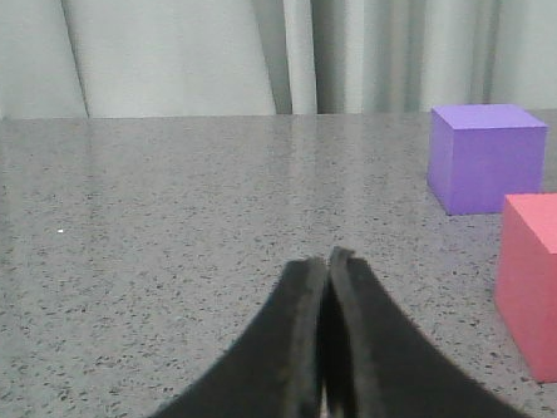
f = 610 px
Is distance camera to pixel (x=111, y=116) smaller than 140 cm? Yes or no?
yes
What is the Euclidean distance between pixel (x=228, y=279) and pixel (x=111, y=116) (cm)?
39 cm
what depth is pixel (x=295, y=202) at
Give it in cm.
43 cm
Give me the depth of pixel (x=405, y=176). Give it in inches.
19 in
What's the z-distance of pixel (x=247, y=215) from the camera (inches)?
16 in
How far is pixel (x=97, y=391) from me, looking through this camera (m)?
0.26 m
